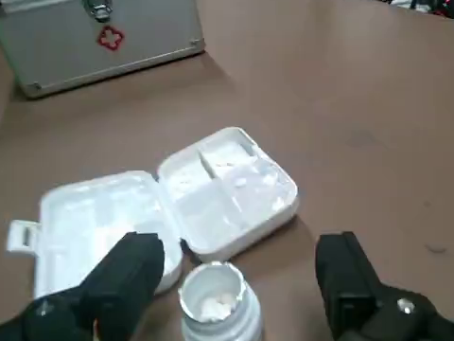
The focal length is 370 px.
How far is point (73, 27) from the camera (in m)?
0.45
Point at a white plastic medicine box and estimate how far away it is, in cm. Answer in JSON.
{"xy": [219, 196], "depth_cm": 24.1}
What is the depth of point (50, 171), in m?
0.33
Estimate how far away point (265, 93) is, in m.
0.41
